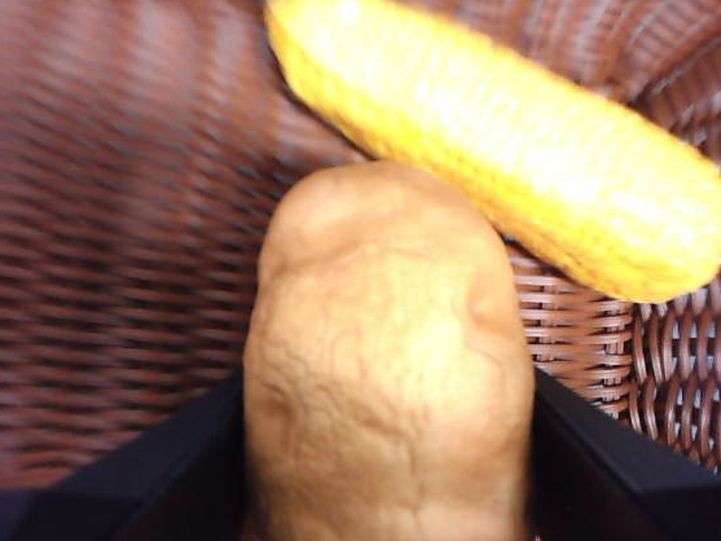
The distance between the lens and the brown-orange potato at (390, 397) is 8 cm.
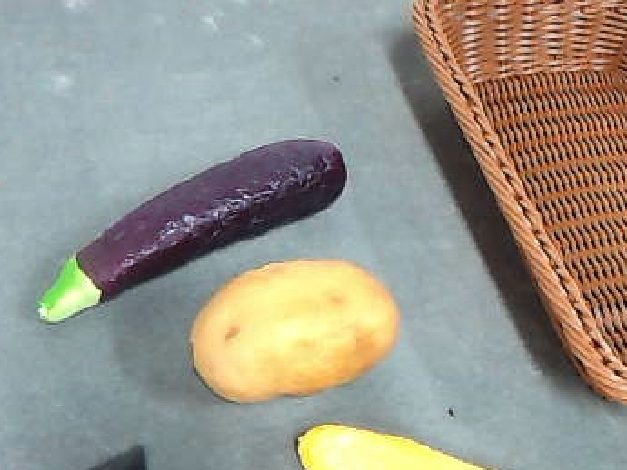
The distance between the lens and the point at (444, 51) is 47 cm.
